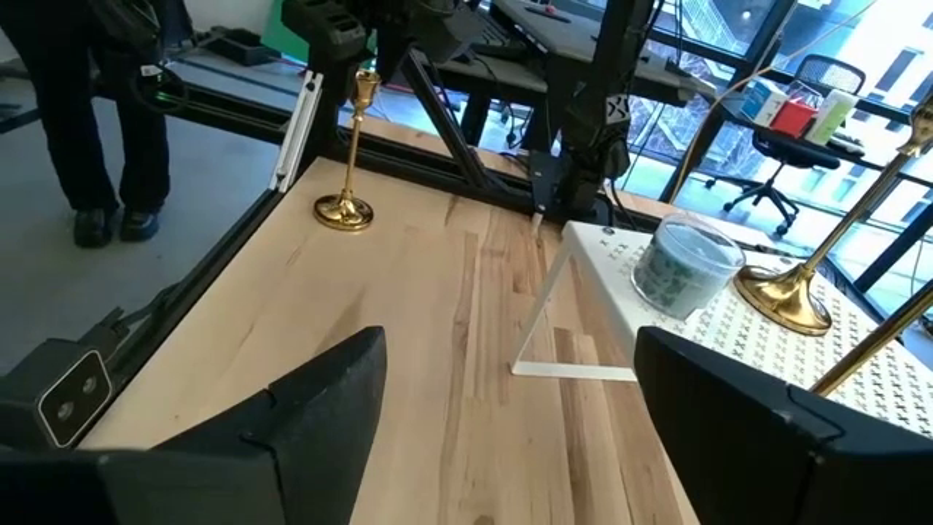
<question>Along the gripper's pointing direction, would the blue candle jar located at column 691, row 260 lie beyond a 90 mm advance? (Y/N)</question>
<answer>Y.</answer>
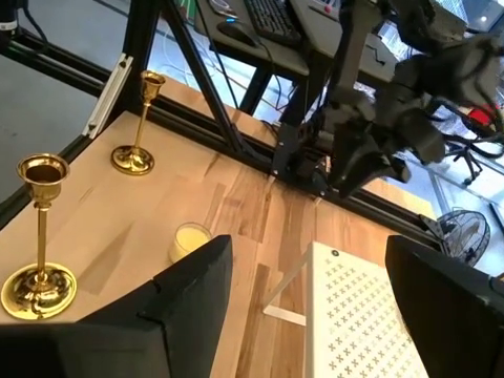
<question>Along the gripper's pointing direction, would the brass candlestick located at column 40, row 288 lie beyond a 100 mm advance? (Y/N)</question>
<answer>Y.</answer>
